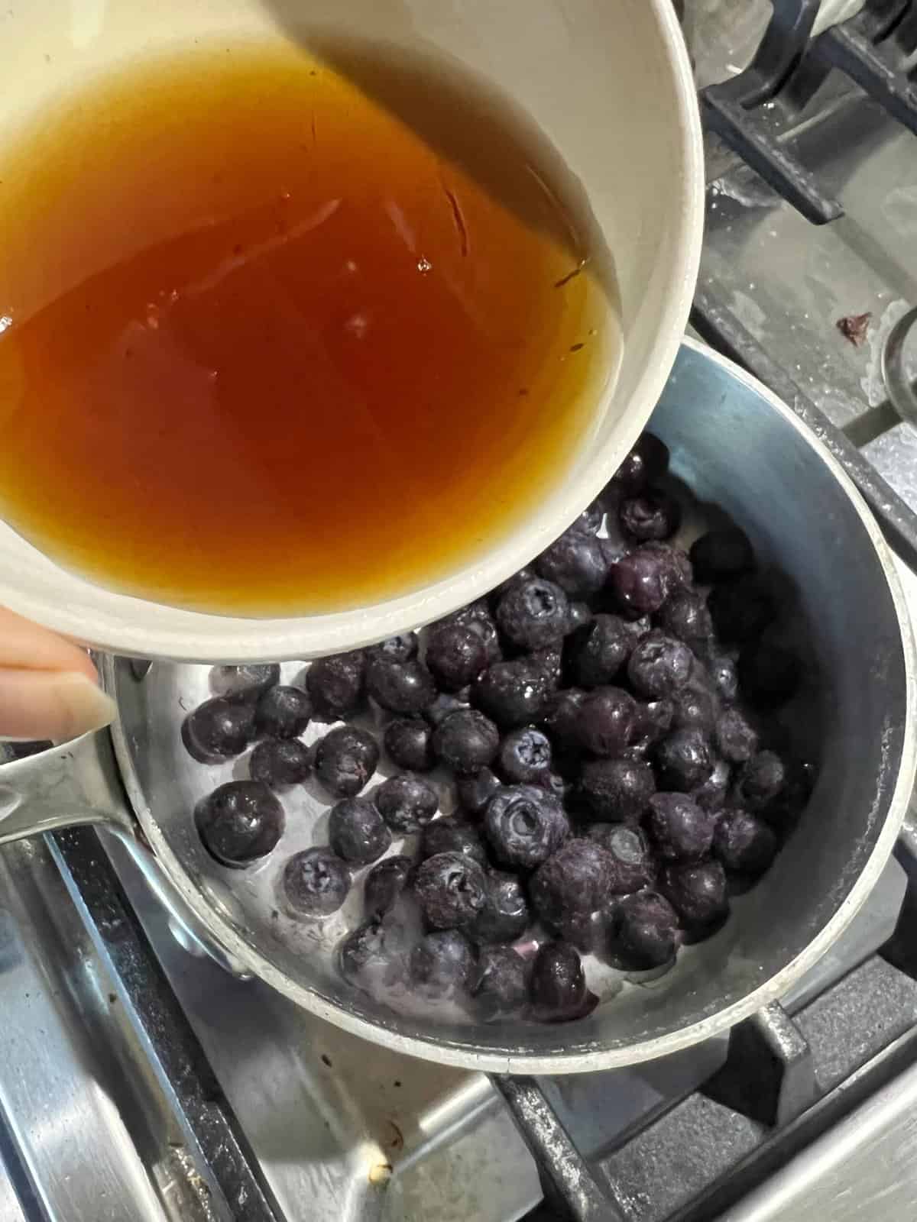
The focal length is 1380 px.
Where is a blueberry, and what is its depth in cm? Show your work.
Pixel: (574, 881)
Edge pixels: (536, 910), (609, 853)
Size in pixels = √((609 − 536)² + (910 − 853)²) = 93 px
Physical size ≈ 1.7 cm
Distance = focal length × physical size / size in pixels = 1380 × 1.7 / 93 = 25.2 cm
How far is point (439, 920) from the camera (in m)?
0.248
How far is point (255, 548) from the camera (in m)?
0.192
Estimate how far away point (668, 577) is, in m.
0.276
